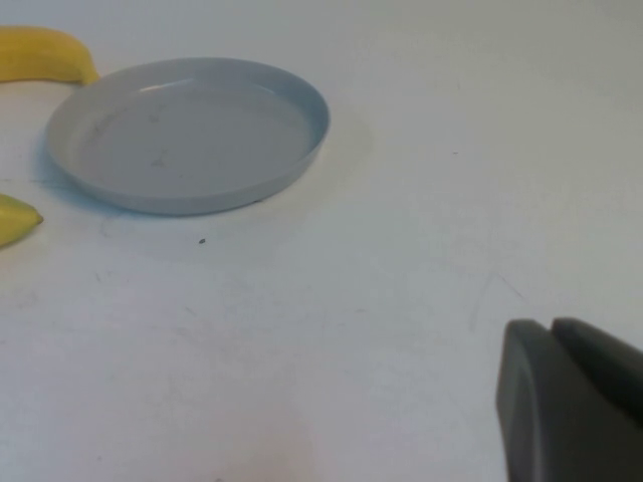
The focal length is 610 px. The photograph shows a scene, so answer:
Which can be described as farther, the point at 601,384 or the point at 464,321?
the point at 464,321

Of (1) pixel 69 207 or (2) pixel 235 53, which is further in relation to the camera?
(2) pixel 235 53

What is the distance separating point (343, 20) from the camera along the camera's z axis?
62.6 cm

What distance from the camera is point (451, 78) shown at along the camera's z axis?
0.527 m

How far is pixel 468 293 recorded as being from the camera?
1.088ft

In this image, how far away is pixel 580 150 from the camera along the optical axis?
0.443 m

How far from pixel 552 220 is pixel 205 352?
0.228 meters

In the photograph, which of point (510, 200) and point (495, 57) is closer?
point (510, 200)

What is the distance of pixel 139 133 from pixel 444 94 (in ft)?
0.805

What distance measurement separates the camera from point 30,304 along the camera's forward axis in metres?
0.320

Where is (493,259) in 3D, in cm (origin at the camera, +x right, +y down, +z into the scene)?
(10.1, 0.3, 35.3)

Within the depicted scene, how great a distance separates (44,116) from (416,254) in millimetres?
304

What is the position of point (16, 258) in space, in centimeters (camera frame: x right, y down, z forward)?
(-17.1, 0.3, 34.7)

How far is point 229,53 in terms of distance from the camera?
22.02 inches

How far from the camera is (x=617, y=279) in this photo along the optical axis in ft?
1.121

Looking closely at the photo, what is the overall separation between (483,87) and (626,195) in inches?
6.46

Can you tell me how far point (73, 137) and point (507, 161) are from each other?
0.304 meters

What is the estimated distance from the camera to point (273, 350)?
0.299 metres

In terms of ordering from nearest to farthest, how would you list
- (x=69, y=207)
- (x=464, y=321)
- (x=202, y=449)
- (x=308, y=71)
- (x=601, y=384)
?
(x=601, y=384)
(x=202, y=449)
(x=464, y=321)
(x=69, y=207)
(x=308, y=71)

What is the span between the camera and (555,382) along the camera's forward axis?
9.0 cm

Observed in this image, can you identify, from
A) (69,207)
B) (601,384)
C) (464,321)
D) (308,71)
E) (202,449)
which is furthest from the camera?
(308,71)

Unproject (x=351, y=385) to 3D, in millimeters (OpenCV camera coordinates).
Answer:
(15, 61, 285)
